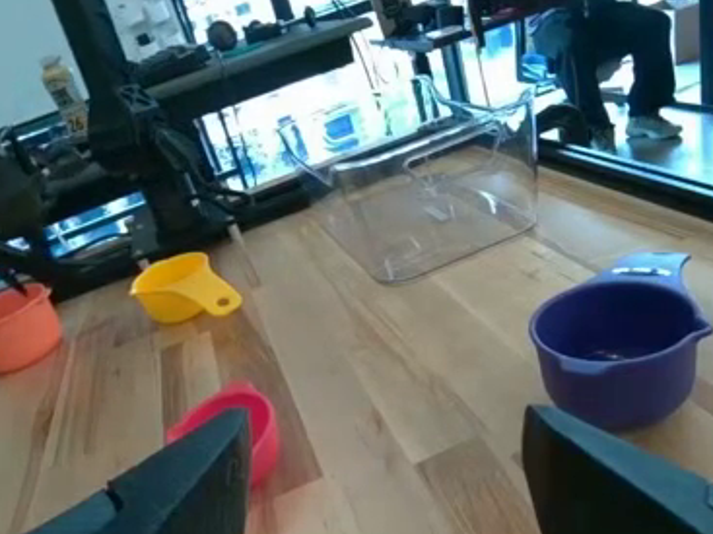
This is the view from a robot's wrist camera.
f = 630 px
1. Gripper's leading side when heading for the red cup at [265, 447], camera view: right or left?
left
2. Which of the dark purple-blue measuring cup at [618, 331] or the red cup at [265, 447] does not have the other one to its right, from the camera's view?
the dark purple-blue measuring cup
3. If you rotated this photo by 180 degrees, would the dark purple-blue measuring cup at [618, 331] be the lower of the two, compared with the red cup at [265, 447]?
yes
